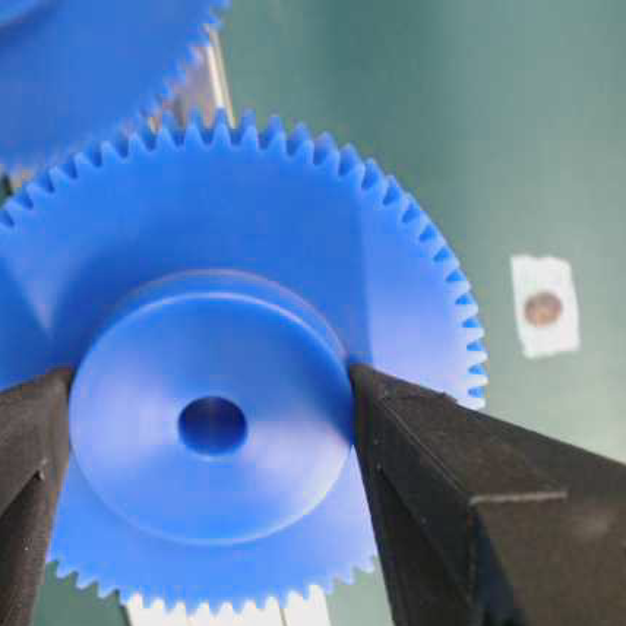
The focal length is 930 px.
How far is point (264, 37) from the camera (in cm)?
25.9
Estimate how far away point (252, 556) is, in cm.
16.9
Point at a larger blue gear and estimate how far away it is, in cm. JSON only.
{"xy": [176, 500], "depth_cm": 16.0}
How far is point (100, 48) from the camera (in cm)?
20.8
